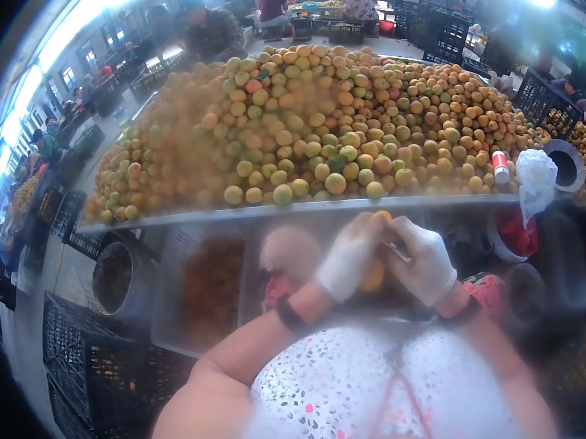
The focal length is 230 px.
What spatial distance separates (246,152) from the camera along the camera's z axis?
60.9cm

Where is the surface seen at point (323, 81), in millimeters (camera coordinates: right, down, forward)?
(92, -472, 659)

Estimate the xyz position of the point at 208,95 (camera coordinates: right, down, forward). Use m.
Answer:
(-0.284, -0.397, 0.614)

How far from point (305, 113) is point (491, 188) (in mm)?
641

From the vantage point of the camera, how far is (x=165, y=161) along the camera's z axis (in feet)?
2.13

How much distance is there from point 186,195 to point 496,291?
843 millimetres

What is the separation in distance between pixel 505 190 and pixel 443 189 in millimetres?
242

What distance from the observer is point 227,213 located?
0.60 m

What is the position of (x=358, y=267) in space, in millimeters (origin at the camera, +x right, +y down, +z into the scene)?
(79, 59, 264)

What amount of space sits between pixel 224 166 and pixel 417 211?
66.3cm

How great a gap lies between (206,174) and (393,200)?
519 millimetres

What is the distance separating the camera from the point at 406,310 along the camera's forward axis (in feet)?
0.91

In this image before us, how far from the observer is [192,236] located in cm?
91.8

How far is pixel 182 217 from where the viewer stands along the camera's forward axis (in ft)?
2.05

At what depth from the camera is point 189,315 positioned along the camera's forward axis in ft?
2.68

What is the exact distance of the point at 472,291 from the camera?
352mm

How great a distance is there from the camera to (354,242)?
267 mm
